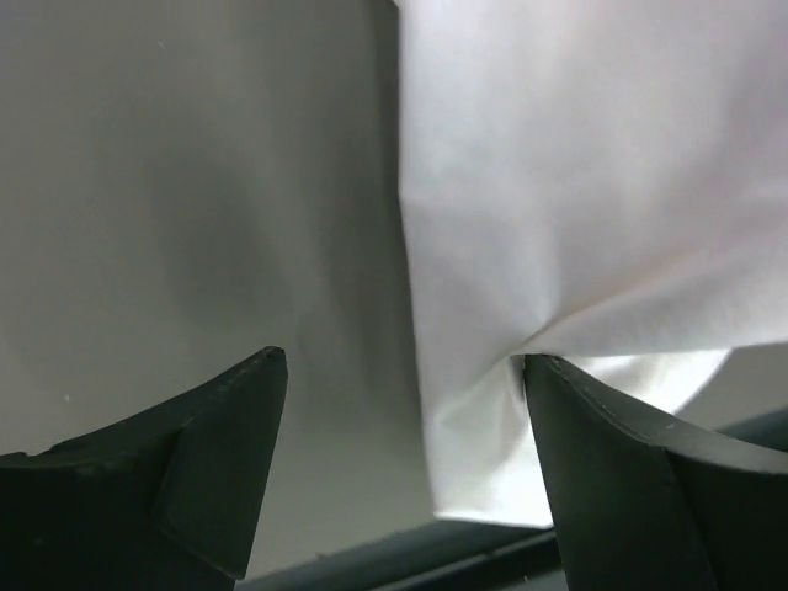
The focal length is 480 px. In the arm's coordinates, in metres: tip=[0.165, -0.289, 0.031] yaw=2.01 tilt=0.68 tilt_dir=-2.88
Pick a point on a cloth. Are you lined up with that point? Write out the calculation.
Cloth: pixel (595, 147)
Spot straight below the gripper: (396, 340)
Offset right in the picture ≈ 0.058 m
Offset up in the picture ≈ 0.062 m
Picture right, in the arm's axes = (cos(yaw), sin(yaw)) = (cos(2.01), sin(2.01)) = (-0.425, 0.905)
Picture up, in the arm's axes = (-sin(yaw), cos(yaw)) = (-0.905, -0.425)
Move = offset right * picture right + offset up * picture up = 0.058 * (-0.425, 0.905) + 0.062 * (-0.905, -0.425) = (-0.081, 0.026) m
New position = tip + move = (0.165, -0.289) + (-0.081, 0.026) = (0.084, -0.263) m
Length of the move = sqrt((-0.081)^2 + 0.026^2) = 0.085 m
Lined up (within 0.02 m)? 0.085 >= 0.02, so no
